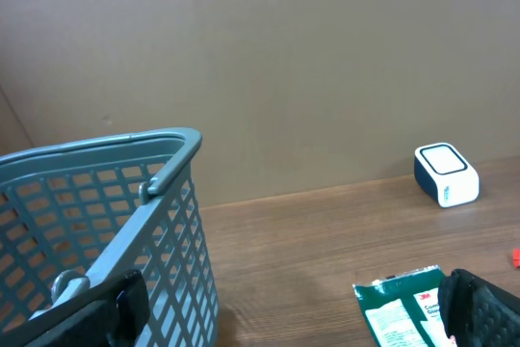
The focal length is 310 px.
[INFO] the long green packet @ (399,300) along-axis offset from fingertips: 239 mm
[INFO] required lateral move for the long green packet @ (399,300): Right
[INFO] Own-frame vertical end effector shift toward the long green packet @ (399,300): Down
